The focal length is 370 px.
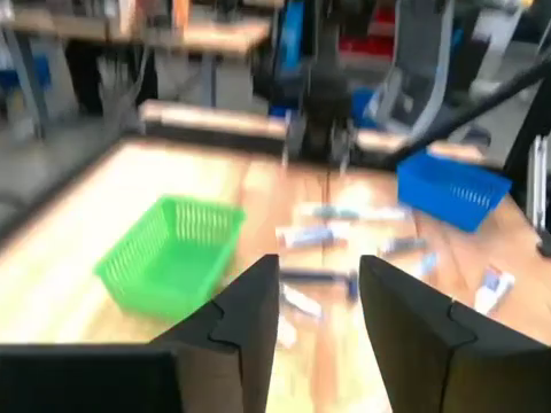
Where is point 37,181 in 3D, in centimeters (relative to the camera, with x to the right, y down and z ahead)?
(-135.8, -14.0, 215.0)

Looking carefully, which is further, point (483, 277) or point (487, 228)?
point (487, 228)

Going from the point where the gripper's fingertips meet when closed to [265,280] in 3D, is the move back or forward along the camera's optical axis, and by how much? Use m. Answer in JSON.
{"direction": "back", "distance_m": 0.022}

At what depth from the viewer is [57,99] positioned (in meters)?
3.115

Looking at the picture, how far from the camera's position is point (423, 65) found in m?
1.769

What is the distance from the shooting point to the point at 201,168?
657 millimetres

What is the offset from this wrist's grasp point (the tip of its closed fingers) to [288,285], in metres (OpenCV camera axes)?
(0.002, 0.073, 0.329)

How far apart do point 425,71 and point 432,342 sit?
76.89 inches

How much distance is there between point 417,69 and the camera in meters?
1.811

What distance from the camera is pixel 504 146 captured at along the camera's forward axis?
2.426 m

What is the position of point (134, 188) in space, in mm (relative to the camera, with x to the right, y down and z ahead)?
(-219, -28, 586)

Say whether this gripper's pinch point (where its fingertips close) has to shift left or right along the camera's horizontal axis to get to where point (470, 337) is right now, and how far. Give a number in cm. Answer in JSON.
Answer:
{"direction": "right", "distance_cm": 1.8}

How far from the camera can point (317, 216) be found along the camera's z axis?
56.0 cm

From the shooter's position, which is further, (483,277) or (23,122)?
(23,122)

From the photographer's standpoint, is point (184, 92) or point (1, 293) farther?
point (184, 92)

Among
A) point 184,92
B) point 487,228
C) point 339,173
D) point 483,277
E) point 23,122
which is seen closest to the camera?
point 483,277

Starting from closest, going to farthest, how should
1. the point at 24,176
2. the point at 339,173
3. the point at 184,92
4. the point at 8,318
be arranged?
the point at 8,318, the point at 339,173, the point at 24,176, the point at 184,92

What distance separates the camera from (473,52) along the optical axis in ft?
9.444

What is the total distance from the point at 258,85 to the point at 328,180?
6.751ft

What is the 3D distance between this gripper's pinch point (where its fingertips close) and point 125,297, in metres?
0.310

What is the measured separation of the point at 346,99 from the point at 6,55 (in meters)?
3.237

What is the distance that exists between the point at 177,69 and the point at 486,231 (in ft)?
11.434

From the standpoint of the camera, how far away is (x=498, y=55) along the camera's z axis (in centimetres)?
325.4

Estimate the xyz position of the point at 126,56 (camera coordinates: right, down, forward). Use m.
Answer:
(-0.899, -0.907, 2.275)

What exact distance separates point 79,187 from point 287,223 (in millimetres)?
324

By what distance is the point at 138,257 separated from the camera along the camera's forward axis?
41.7 cm

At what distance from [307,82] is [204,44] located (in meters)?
1.439
